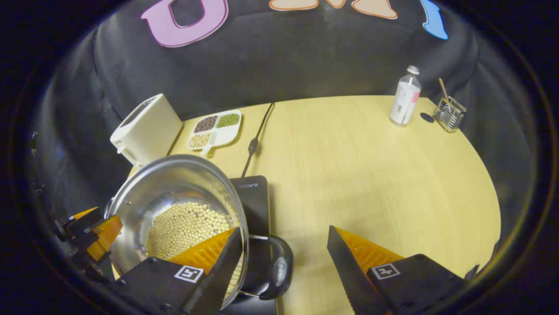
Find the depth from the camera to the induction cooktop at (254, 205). Somewhere near 23.0 centimetres.
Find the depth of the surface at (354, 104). Somewhere near 46.3 centimetres.
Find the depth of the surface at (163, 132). Somewhere near 39.3 centimetres.
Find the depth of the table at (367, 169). Somewhere near 30.6 centimetres.
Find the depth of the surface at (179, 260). Somewhere near 7.8 centimetres.
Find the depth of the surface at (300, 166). Somewhere near 33.9 centimetres.
